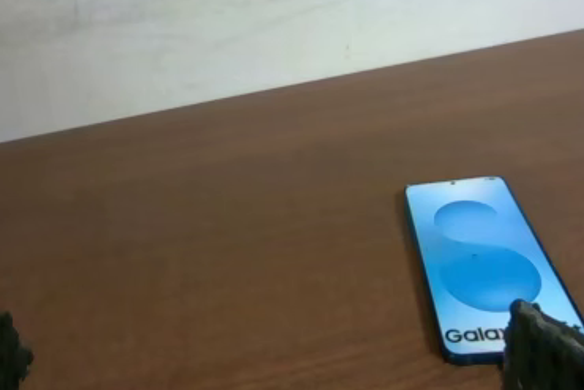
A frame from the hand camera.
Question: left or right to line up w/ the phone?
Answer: Right

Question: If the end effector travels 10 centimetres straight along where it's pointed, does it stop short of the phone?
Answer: Yes

